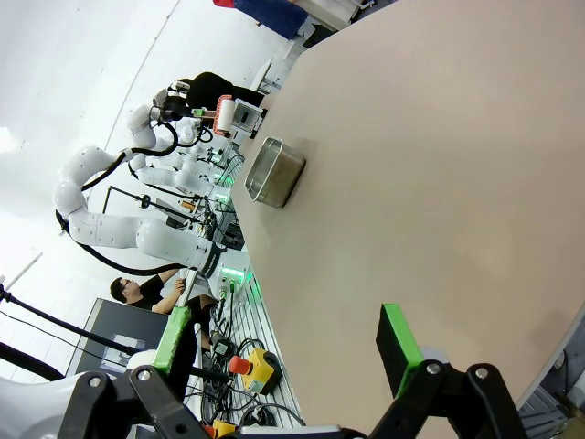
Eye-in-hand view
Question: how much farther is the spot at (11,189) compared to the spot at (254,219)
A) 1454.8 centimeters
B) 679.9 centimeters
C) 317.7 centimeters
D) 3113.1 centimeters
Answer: C

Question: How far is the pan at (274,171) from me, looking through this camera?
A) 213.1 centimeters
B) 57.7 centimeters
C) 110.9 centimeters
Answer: B

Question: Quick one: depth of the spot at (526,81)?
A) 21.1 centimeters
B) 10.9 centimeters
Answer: A

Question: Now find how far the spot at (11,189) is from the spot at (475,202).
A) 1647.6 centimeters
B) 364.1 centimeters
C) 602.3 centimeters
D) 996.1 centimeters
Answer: C

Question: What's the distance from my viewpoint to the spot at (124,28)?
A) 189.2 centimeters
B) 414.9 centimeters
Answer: B

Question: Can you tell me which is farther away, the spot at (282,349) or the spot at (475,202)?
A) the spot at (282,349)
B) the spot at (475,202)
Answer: A

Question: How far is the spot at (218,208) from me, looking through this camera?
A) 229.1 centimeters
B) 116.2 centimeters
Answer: A

